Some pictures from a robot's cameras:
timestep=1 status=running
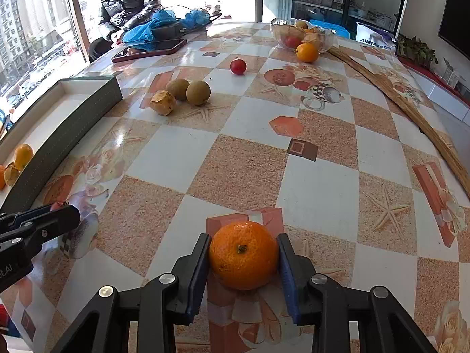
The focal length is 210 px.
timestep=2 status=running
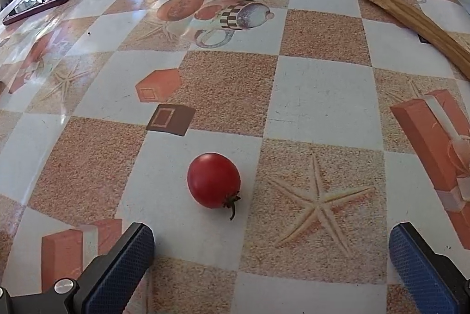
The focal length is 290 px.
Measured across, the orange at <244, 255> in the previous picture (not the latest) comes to 1.3 in.
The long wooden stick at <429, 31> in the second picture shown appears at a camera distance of 7.2 in.
